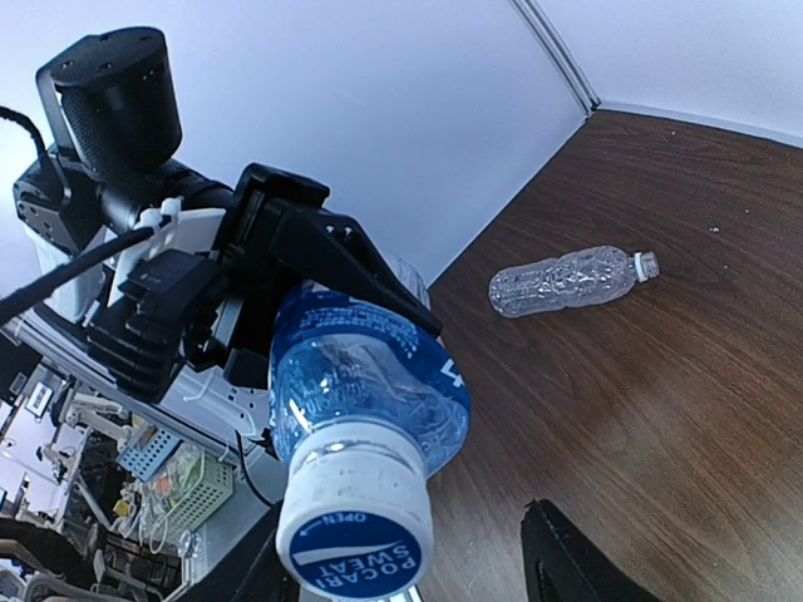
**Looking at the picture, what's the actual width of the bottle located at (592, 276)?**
62 mm.

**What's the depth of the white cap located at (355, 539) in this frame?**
65 mm.

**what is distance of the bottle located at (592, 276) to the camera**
438 mm.

